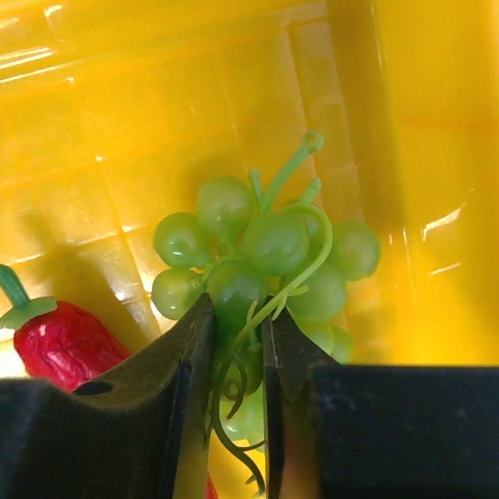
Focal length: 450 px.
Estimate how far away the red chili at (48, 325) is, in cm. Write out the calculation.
Actual size ≈ 2.5 cm
Opposite edges: (25, 368), (63, 301)
Size in the image = √((63 - 25)² + (368 - 301)²) = 77 px
Distance from the camera = focal length × actual size / size in the image = 450 × 2.5 / 77 = 14.6 cm
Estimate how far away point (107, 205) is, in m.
0.17
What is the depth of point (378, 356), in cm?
20.7
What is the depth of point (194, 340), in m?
0.10
